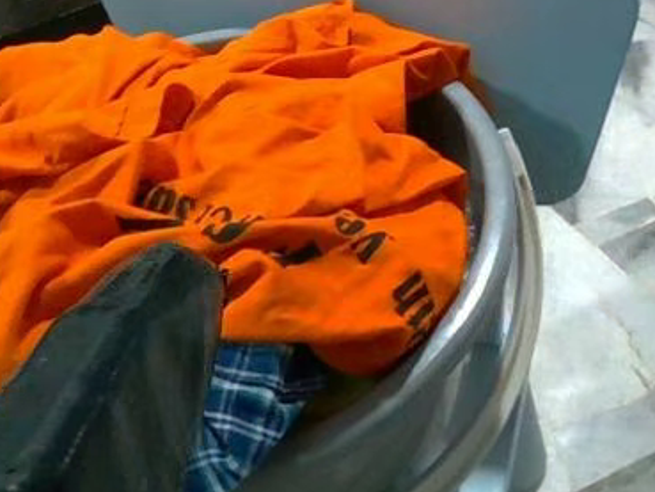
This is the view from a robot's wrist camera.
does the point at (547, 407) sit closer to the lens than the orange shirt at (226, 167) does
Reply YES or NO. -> NO
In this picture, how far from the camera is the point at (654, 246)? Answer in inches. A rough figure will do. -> 40 inches
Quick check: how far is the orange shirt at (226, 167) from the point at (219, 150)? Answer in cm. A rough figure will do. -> 2 centimeters
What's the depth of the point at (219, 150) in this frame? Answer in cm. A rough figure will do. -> 34 centimeters
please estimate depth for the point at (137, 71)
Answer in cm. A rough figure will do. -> 40 centimeters
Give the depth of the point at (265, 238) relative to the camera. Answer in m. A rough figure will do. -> 0.28 meters
